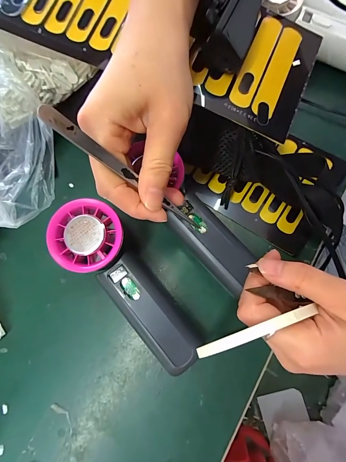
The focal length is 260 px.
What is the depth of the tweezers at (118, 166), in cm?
16.5
